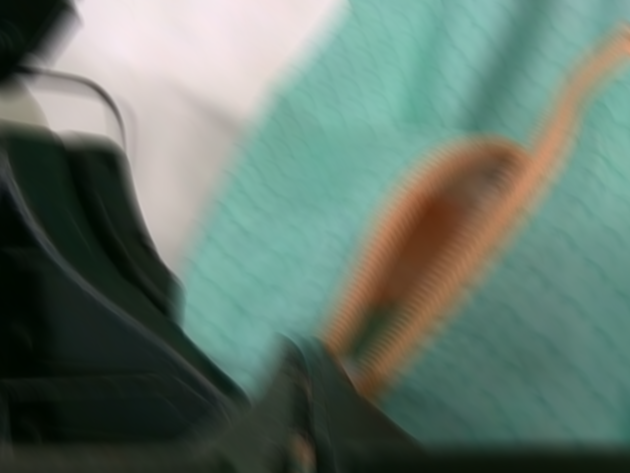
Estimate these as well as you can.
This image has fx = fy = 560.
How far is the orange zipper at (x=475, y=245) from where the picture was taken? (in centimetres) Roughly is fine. Approx. 14 centimeters
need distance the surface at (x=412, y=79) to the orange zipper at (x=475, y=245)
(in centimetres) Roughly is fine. Approx. 9 centimeters
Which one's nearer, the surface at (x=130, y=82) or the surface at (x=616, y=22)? The surface at (x=616, y=22)
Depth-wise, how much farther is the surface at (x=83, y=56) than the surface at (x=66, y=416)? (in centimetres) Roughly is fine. Approx. 32 centimeters
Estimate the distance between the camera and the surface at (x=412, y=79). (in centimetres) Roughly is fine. Approx. 21 centimeters
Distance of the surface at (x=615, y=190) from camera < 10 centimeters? Nope
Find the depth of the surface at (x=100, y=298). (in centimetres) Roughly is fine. Approx. 16 centimeters
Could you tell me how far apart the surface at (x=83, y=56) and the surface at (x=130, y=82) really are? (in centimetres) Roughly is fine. Approx. 10 centimeters
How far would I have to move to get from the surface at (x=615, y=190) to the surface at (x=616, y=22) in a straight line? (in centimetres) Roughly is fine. Approx. 8 centimeters
